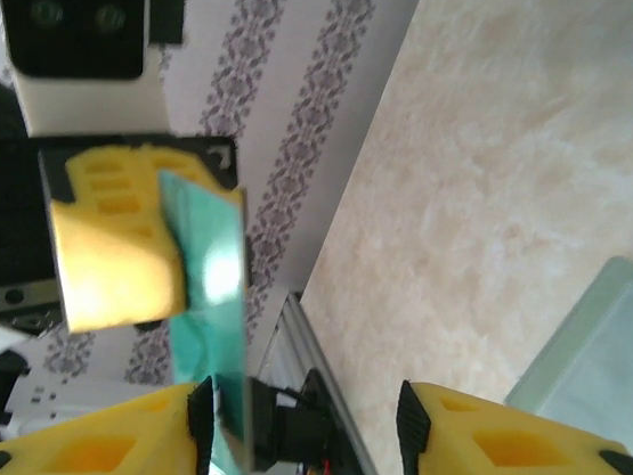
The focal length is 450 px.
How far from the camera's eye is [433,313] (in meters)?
0.422

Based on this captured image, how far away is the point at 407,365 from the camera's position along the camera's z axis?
0.436 m

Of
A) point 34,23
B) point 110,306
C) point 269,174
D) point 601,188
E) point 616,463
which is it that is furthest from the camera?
point 269,174

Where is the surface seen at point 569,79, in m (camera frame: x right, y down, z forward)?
(0.193, -0.121, 0.345)

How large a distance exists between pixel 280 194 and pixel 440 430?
0.698 meters

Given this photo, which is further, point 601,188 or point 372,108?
point 372,108

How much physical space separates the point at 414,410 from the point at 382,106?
2.040ft

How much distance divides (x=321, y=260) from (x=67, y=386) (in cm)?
39.6

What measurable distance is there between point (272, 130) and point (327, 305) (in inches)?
11.55

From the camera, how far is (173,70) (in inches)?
25.78

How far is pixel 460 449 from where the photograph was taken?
0.065 m

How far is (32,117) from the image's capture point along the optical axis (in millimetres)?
145

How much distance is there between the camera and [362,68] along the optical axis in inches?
28.45

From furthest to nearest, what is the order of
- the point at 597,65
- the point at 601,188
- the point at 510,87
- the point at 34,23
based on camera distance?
the point at 510,87 > the point at 597,65 > the point at 601,188 > the point at 34,23

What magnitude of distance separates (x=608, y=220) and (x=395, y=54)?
0.530 m

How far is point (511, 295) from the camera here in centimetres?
34.2

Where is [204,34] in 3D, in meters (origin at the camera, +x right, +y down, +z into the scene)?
(-0.164, -0.298, 0.649)

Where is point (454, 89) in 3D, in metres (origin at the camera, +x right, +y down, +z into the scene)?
(0.150, -0.162, 0.491)

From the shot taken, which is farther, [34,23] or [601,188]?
[601,188]

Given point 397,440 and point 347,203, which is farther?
point 347,203

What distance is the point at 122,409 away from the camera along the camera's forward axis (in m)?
0.076

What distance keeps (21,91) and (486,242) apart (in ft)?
1.124

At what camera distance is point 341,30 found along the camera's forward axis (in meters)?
0.696
